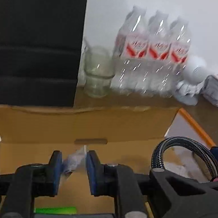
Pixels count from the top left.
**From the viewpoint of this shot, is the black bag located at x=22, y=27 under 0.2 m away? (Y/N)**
N

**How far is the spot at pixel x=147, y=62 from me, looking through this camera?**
0.503 m

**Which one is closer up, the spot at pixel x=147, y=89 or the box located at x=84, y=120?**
The box located at x=84, y=120

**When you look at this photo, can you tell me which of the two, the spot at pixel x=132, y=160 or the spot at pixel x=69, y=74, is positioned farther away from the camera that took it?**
The spot at pixel x=69, y=74

